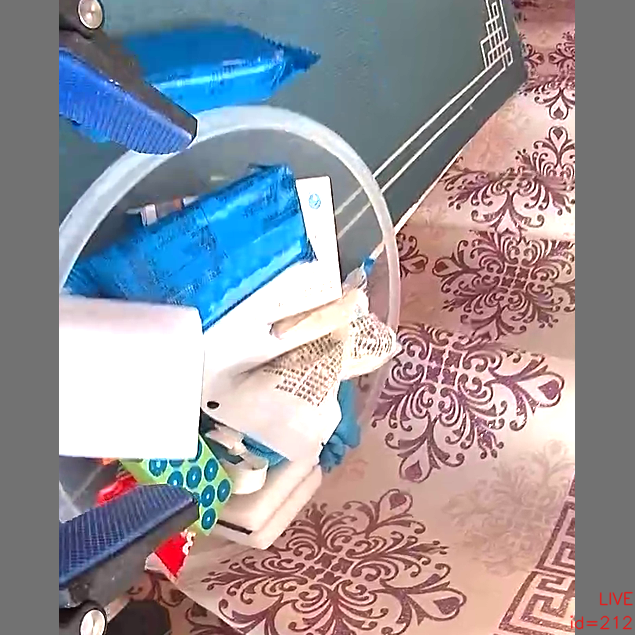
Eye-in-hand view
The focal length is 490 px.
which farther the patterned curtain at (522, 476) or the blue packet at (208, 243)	the patterned curtain
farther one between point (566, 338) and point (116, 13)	point (566, 338)
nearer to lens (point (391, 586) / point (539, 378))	point (391, 586)
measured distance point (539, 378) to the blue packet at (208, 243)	190 mm
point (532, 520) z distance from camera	234 mm
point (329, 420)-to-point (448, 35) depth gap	127 mm
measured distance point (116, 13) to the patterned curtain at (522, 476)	306 mm
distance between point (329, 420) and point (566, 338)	208 mm
